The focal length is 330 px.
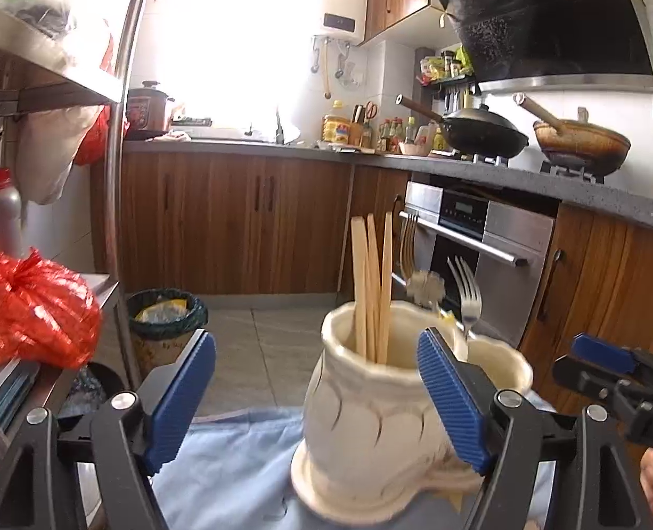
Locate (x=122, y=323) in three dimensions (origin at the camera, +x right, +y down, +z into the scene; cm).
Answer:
(-48.9, 14.6, 67.5)

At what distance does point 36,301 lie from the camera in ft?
1.070

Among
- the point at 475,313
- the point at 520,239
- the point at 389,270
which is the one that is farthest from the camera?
the point at 520,239

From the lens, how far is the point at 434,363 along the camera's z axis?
4.02 inches

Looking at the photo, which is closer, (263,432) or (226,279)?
(263,432)

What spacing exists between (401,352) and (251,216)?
1291mm

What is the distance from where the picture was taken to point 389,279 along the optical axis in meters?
0.206

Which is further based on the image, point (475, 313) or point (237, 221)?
point (237, 221)

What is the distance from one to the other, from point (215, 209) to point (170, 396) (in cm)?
137.7

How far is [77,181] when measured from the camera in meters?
1.001

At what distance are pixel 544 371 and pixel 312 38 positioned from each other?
2029 millimetres

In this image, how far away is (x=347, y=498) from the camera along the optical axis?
18.1cm

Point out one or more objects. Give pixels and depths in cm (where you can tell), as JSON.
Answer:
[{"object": "bin", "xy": [165, 329], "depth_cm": 82.2}, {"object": "blue cloth", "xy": [232, 515], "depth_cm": 17.4}, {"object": "red bag", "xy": [19, 313]}, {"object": "steel shelf rack", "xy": [112, 201], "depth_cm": 58.3}]

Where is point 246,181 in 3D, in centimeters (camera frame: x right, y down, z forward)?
(-34.4, -36.1, 135.4)

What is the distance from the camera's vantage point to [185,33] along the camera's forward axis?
4.793 ft

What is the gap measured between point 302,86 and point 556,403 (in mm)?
1959

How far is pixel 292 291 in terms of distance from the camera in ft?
5.270

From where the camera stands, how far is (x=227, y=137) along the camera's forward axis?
171.7 cm
